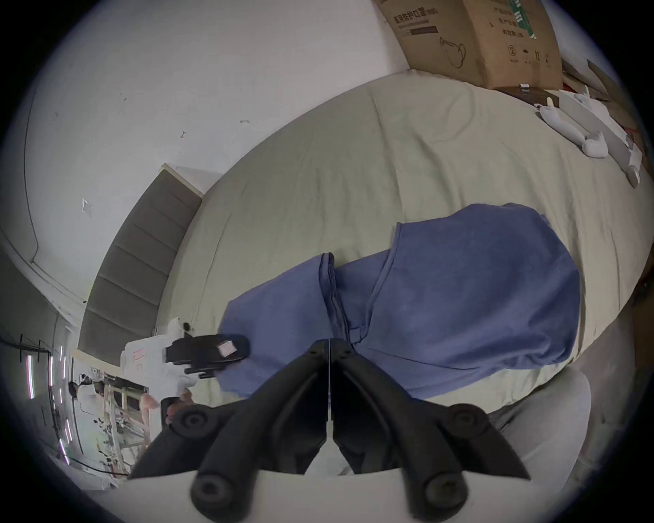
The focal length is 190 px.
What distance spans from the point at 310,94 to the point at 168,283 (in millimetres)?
1152

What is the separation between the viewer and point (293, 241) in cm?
32.3

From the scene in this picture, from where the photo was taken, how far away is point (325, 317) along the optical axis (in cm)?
19.8

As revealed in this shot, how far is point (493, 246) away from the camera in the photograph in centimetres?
15.1

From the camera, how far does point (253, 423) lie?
42 mm

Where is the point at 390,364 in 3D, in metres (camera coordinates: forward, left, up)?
(0.155, -0.058, -0.094)

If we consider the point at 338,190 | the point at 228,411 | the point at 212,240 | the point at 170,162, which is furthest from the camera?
the point at 170,162

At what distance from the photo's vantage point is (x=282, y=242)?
33.7 cm

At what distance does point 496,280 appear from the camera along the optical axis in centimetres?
13.6

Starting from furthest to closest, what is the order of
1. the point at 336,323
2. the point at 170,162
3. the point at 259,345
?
the point at 170,162
the point at 259,345
the point at 336,323

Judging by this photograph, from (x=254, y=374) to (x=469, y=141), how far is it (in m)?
0.488

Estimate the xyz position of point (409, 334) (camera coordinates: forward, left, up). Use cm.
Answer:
(16.1, -7.7, -6.7)

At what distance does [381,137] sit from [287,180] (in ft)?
0.816

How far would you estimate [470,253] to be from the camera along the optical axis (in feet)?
0.535

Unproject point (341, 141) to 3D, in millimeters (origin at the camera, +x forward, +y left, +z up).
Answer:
(423, -36, 301)

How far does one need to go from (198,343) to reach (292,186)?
0.368 metres

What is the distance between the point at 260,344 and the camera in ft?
0.750

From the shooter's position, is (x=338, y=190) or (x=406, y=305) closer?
(x=406, y=305)

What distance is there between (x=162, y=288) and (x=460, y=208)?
109.2 cm

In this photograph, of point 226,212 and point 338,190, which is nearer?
point 338,190

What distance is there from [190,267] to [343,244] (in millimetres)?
583

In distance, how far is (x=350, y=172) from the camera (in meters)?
0.337

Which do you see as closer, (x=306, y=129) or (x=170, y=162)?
(x=306, y=129)
